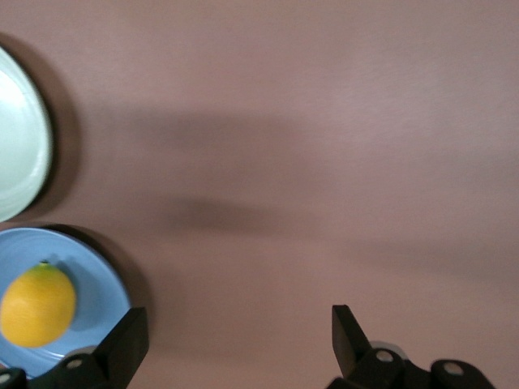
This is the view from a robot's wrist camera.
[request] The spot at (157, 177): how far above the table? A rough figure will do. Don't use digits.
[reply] Zero centimetres.
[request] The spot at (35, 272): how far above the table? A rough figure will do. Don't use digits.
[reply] Four centimetres.
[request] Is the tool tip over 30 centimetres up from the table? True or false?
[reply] False.
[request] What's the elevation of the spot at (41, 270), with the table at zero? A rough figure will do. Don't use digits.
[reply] Three centimetres.
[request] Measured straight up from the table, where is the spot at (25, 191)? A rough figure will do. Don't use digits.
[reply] Two centimetres.
